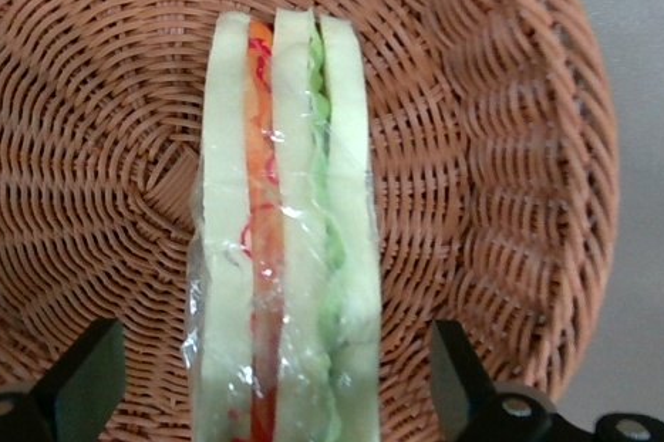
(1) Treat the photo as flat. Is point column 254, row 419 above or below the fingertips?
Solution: Below
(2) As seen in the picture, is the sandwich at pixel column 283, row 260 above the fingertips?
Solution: Yes
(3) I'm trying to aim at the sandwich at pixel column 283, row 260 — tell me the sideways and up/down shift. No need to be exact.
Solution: Right by 0 cm / up by 3 cm
